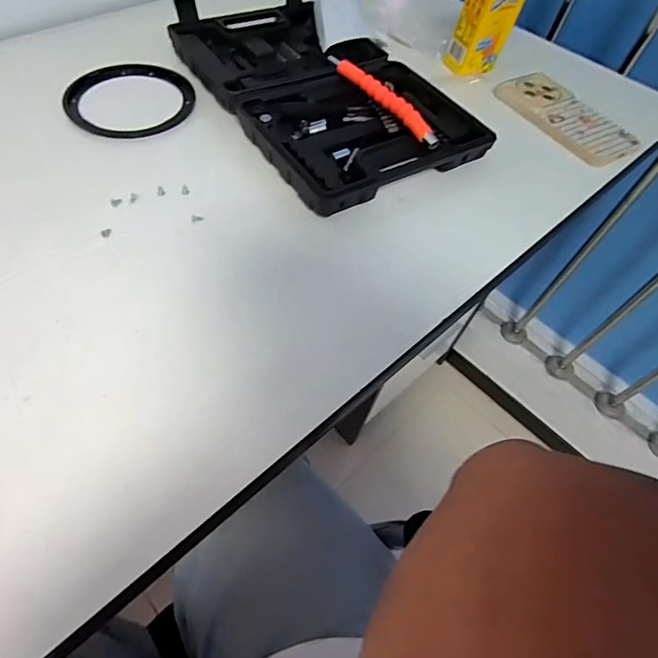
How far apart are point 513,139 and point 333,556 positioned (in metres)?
0.515

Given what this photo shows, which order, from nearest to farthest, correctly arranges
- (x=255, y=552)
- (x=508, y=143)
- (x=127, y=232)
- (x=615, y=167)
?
(x=127, y=232) < (x=255, y=552) < (x=615, y=167) < (x=508, y=143)

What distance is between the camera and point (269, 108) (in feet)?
1.486

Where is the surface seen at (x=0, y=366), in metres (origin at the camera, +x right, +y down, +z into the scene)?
(-0.220, 0.025, 0.296)

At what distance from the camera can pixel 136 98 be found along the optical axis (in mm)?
477

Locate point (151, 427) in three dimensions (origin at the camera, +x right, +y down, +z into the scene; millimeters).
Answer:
(-128, 71, 329)

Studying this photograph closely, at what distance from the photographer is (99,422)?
0.309 metres

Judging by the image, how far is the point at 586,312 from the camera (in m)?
1.072

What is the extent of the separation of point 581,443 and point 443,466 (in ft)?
1.061

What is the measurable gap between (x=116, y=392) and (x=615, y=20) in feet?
2.815

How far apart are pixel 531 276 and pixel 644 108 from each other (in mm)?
515

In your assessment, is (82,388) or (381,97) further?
(381,97)

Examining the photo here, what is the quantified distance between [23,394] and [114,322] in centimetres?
7.5

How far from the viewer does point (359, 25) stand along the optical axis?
1.803 feet

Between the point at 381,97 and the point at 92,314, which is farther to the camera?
the point at 381,97

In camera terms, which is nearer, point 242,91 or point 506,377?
point 242,91

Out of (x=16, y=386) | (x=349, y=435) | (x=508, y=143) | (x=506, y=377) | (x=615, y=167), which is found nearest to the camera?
(x=16, y=386)

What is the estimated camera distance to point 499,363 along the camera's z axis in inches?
47.79

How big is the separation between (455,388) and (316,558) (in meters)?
0.836

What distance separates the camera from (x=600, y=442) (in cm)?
111.9

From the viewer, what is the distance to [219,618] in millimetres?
428

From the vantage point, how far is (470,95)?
0.589m

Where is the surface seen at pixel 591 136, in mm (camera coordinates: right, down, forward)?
(284, -211, 518)
